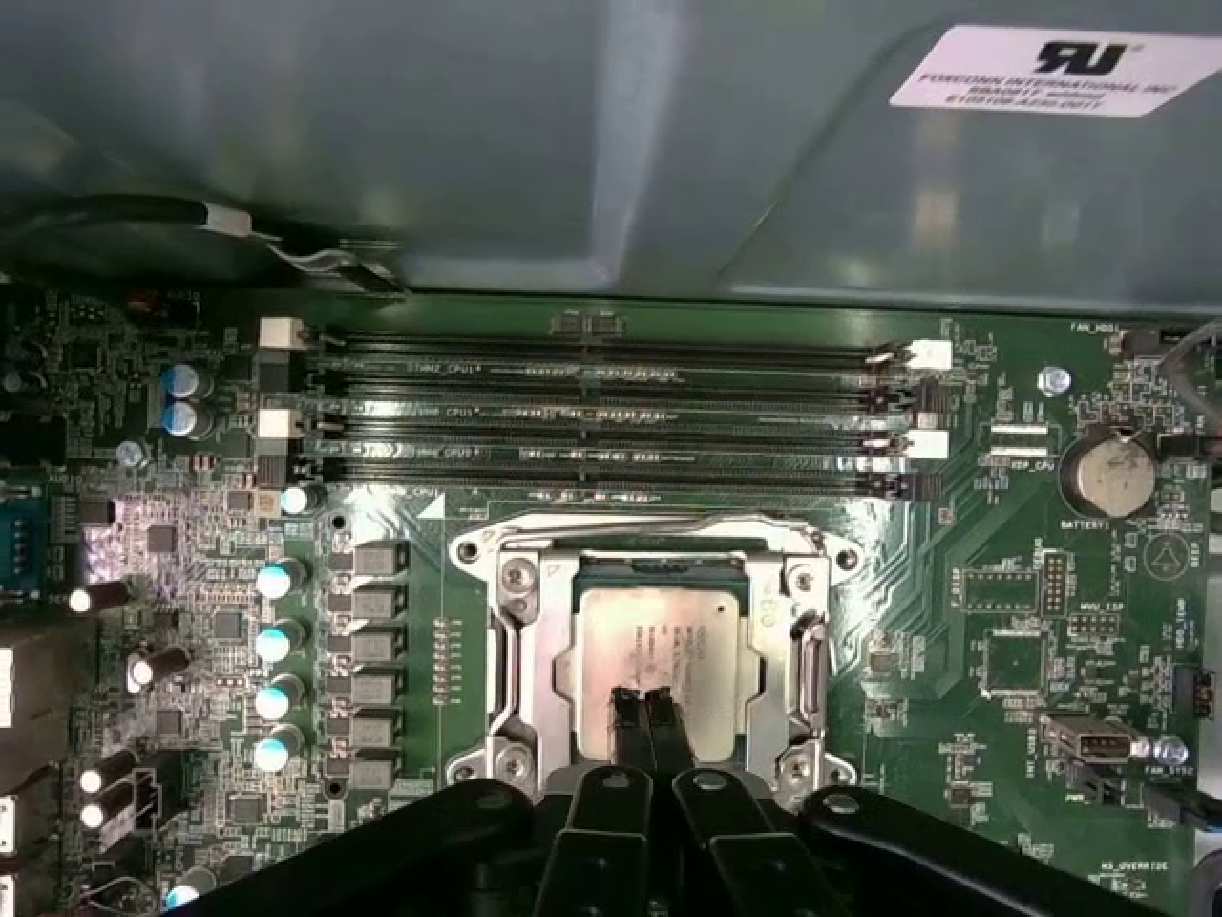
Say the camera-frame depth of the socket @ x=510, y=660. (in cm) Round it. 19 centimeters
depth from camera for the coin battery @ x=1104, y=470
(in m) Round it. 0.19 meters
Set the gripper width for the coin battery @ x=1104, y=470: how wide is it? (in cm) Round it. 2 centimeters
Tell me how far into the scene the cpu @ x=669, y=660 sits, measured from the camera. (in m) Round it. 0.18 meters
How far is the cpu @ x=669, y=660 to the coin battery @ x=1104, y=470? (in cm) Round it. 12 centimeters
